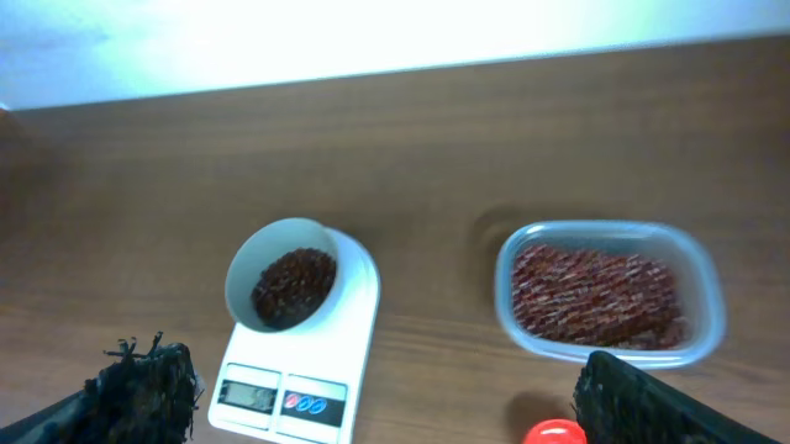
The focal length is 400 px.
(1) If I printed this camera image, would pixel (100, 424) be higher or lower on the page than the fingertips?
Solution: Lower
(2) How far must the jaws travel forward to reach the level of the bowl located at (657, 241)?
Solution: 9.1 in
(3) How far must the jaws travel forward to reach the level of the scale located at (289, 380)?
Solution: 8.9 in
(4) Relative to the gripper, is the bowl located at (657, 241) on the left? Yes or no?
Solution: No
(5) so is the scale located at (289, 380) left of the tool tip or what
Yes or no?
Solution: Yes
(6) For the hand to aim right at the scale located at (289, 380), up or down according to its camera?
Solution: Down
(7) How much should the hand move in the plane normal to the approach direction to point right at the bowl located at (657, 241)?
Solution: 8.8 in right; 3.3 in down
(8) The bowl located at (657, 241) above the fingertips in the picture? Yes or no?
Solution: Yes
